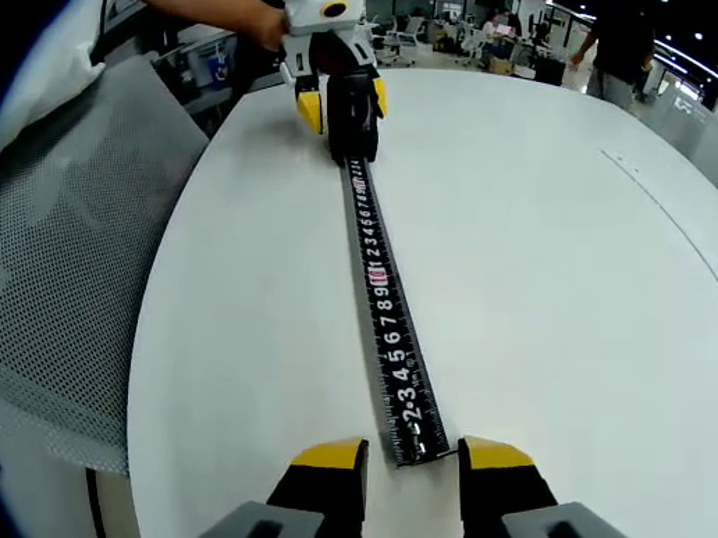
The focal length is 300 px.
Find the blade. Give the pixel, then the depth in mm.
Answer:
(383,309), 152 mm

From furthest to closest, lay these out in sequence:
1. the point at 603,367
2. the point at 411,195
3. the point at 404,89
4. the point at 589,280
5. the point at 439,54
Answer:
the point at 439,54
the point at 404,89
the point at 411,195
the point at 589,280
the point at 603,367

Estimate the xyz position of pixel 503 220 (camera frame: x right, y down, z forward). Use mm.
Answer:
(112, -41, 213)

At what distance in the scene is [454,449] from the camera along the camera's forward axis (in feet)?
0.38

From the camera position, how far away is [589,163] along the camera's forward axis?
287mm

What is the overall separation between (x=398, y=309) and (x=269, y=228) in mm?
128

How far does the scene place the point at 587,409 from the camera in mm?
114

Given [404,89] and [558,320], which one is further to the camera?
[404,89]

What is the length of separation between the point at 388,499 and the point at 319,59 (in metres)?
0.40

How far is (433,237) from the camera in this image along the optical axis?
0.20 m

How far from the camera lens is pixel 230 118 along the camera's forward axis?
0.44 meters

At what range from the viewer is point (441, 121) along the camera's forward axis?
34.3 centimetres

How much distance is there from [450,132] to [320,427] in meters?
0.33

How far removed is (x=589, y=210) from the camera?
0.22 meters

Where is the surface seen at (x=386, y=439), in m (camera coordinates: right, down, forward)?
(0.011, 0.080, 0.122)

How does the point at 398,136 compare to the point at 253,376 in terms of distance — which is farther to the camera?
the point at 398,136

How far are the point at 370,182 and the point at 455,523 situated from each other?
235 millimetres

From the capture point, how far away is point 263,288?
0.19 meters
